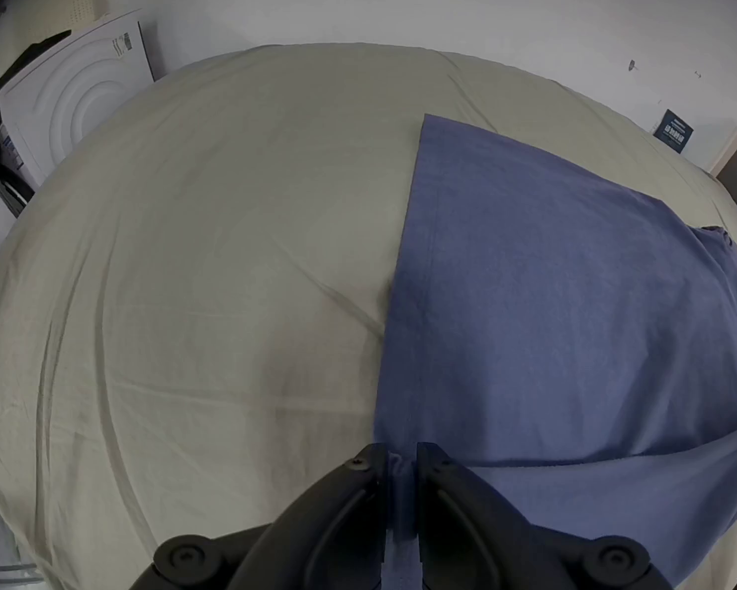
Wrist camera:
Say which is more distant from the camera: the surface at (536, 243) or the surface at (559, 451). The surface at (536, 243).
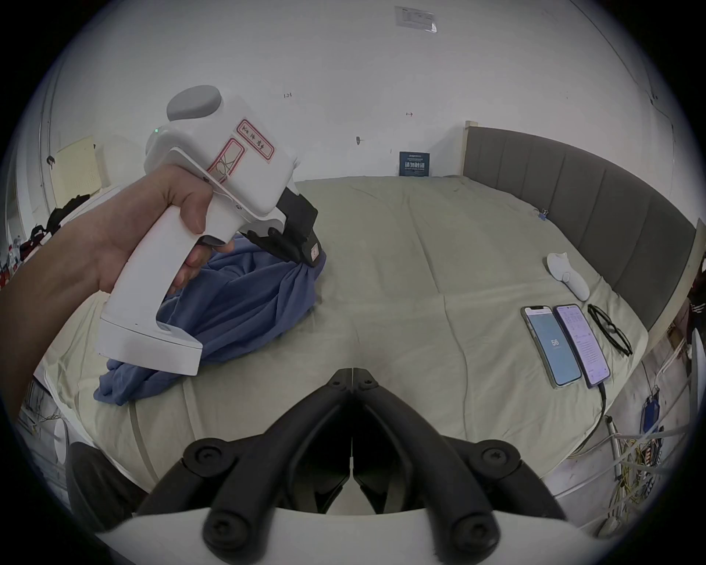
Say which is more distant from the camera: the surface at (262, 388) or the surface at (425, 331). The surface at (425, 331).
